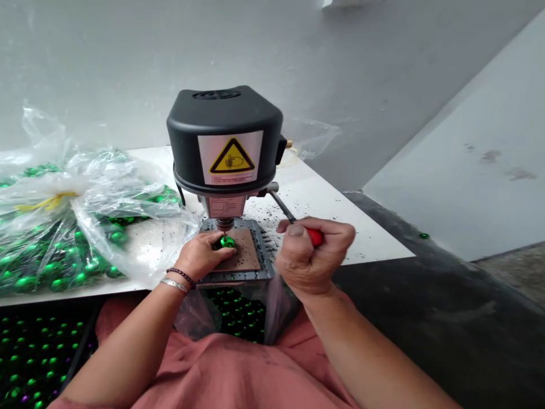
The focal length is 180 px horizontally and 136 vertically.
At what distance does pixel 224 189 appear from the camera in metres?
0.133

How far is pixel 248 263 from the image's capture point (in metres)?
0.333

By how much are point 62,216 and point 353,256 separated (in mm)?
607

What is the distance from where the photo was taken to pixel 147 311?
7.17 inches

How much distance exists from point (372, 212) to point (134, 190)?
5.388 feet

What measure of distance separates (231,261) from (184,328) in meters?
0.227

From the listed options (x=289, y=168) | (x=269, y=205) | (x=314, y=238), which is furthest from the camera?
(x=289, y=168)

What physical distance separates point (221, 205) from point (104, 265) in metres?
0.294

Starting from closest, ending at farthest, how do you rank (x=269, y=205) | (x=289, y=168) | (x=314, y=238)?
1. (x=314, y=238)
2. (x=269, y=205)
3. (x=289, y=168)

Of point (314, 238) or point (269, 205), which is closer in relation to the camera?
point (314, 238)

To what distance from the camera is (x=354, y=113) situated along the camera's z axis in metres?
1.000

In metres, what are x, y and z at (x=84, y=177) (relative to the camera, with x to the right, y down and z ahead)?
(-0.381, -0.077, 0.268)

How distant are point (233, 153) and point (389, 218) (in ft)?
5.540

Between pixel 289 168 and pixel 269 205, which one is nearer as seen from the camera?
pixel 269 205

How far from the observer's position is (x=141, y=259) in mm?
312

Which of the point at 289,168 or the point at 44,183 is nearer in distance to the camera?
the point at 44,183

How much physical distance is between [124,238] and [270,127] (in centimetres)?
41.9

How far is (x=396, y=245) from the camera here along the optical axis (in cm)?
49.0

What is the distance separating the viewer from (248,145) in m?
0.111

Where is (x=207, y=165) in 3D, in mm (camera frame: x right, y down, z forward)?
(-42, -35, 114)

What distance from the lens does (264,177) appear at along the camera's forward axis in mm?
148

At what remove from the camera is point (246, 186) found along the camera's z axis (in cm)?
13.9

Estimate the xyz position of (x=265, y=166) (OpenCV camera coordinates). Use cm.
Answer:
(-0.5, -3.9, 14.4)
